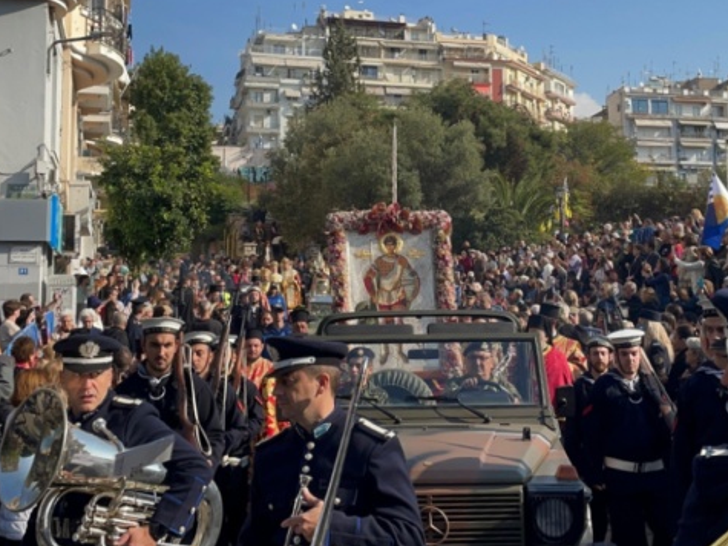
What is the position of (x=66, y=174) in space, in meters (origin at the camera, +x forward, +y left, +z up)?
(26.53, 7.26, 2.41)

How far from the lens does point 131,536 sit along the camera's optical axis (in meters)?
3.95

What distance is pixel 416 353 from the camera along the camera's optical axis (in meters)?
6.73

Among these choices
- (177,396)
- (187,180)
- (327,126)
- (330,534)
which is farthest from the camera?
(327,126)

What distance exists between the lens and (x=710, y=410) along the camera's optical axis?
5.67m

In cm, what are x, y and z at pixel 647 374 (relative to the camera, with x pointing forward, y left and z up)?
(723, -189, -68)

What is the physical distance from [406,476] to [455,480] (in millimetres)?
1519

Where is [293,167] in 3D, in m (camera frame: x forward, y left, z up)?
(47.59, 3.09, 4.60)

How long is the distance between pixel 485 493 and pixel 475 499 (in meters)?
0.05

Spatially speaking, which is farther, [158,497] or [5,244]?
[5,244]

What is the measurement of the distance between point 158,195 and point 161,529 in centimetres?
2425

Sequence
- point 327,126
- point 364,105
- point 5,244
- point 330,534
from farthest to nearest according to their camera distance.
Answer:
point 364,105, point 327,126, point 5,244, point 330,534

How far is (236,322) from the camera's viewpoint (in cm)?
1176

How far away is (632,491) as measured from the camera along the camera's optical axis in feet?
22.7

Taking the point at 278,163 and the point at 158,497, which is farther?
the point at 278,163

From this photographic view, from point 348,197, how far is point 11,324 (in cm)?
3043

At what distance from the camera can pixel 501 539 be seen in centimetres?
531

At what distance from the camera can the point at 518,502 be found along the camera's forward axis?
534 centimetres

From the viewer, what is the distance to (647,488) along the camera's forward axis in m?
6.88

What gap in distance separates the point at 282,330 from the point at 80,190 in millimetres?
14204

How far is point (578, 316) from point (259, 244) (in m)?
35.3

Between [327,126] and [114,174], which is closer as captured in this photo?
[114,174]

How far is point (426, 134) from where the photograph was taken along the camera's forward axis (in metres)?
44.0
